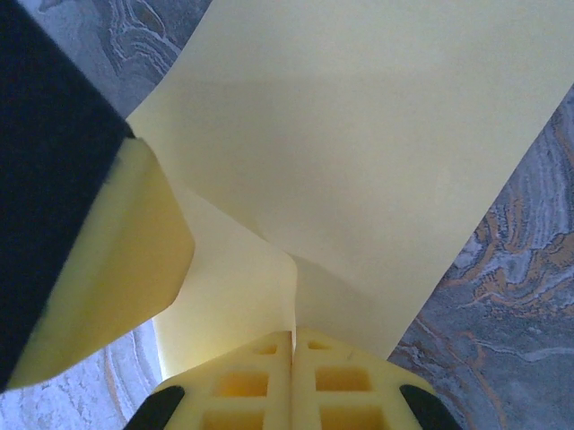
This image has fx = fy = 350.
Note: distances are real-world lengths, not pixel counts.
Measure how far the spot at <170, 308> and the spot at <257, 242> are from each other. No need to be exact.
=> Roughly 34 mm
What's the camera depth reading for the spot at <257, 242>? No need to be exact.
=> Roughly 100 mm
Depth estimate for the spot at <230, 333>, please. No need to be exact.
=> Roughly 100 mm
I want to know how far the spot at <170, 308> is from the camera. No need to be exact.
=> Roughly 105 mm
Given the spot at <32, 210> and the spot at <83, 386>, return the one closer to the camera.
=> The spot at <32, 210>
